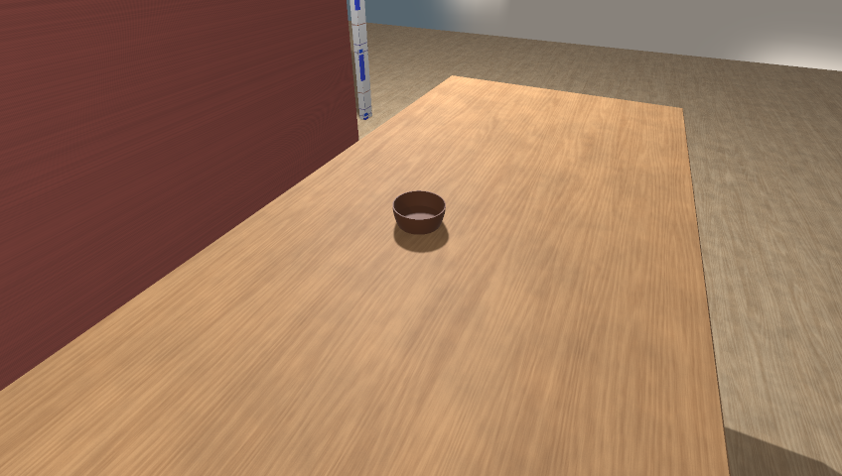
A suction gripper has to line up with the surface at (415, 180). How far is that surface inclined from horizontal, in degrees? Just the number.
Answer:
0
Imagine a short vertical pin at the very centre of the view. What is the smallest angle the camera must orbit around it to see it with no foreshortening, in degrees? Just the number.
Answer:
38
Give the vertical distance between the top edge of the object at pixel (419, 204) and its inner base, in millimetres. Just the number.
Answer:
21
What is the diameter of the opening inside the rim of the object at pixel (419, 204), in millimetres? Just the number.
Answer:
63
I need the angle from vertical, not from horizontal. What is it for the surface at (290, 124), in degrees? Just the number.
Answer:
0
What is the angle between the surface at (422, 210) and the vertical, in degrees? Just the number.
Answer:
88
